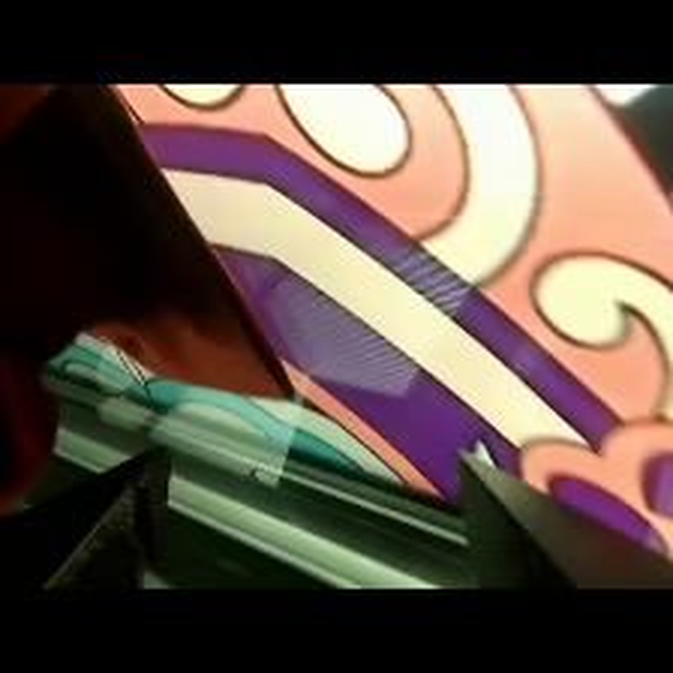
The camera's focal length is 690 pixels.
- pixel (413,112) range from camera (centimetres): 11.1
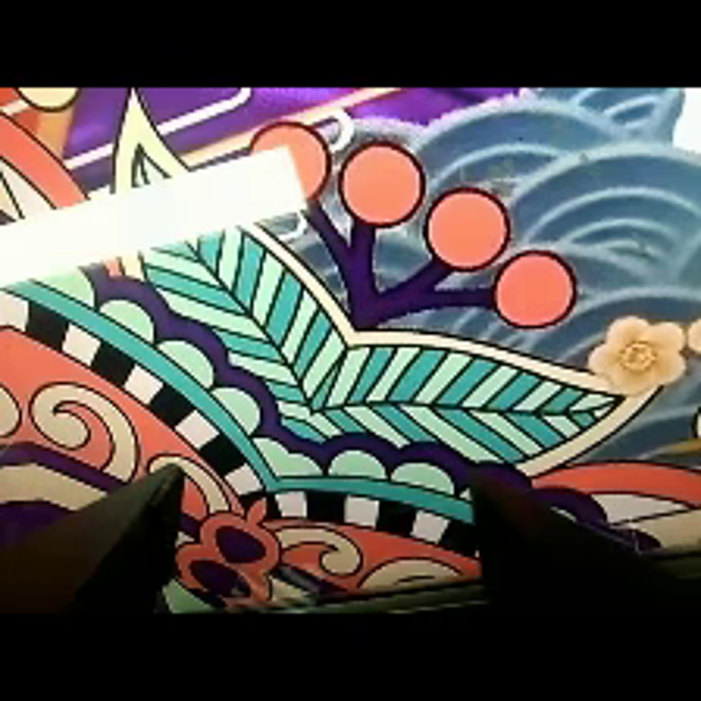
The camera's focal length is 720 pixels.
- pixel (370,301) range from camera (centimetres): 29.3
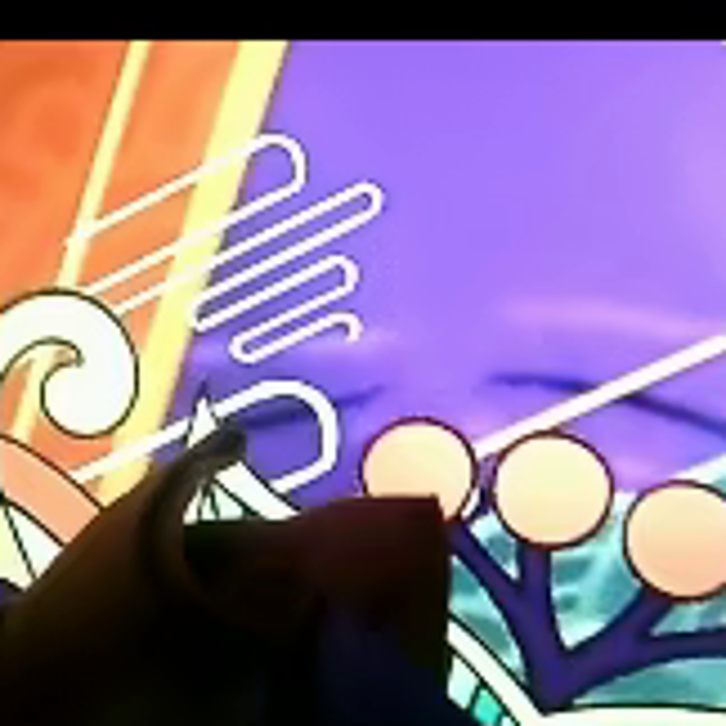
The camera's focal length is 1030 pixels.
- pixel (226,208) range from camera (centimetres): 29.5
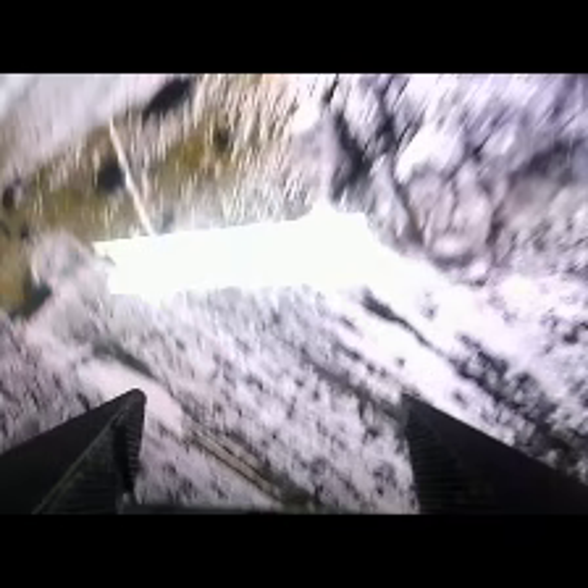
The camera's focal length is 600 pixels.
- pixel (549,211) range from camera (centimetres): 29.9
